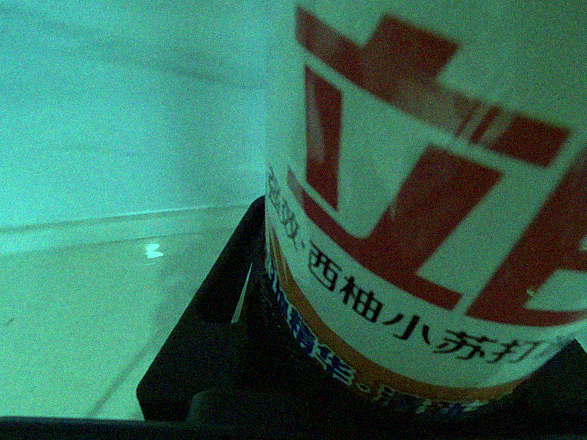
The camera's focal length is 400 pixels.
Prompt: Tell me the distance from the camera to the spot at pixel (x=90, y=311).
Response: 0.534 meters

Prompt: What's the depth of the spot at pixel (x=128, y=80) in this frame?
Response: 0.431 meters

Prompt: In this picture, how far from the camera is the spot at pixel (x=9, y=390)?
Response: 0.460 meters

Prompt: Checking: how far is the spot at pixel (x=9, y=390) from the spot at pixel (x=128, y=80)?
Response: 0.368 meters

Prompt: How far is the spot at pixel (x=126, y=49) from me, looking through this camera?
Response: 0.406 meters

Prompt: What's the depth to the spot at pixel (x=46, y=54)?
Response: 0.388 meters

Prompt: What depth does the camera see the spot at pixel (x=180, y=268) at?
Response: 0.601 meters

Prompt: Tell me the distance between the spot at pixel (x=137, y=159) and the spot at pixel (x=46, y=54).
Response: 0.152 meters

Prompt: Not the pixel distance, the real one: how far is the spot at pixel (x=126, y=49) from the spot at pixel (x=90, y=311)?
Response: 0.332 meters

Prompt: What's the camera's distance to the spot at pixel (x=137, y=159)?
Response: 0.513 meters

